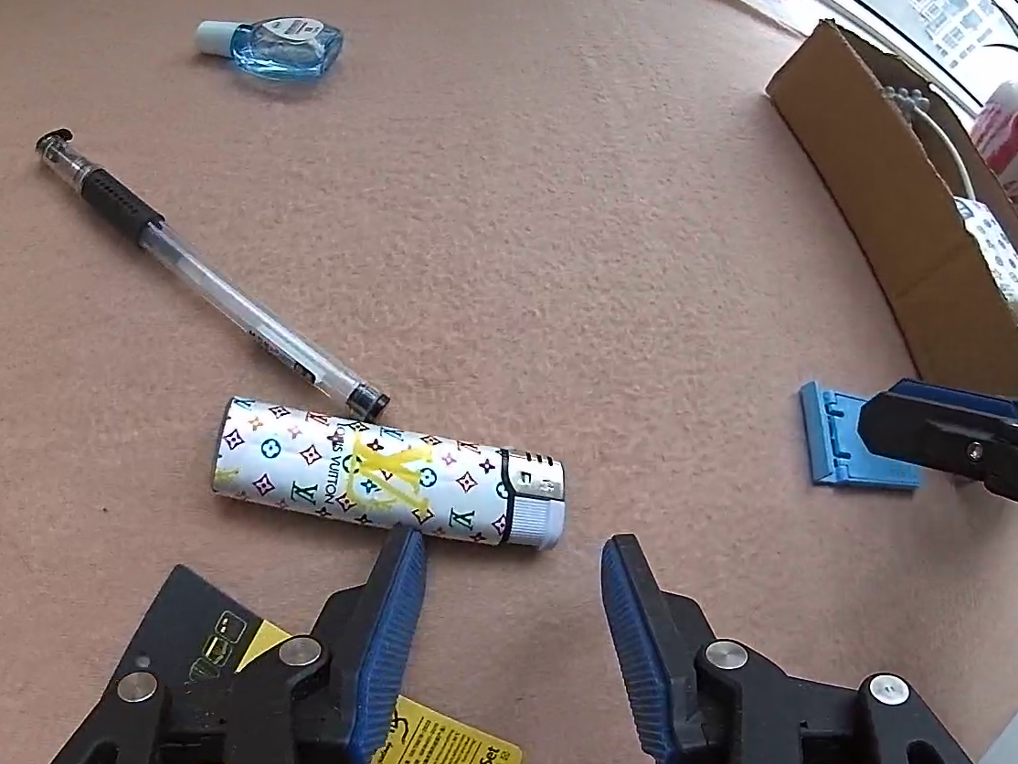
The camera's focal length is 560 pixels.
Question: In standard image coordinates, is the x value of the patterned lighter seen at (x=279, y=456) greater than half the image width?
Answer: no

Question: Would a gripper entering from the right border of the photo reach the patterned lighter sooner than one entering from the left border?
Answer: no

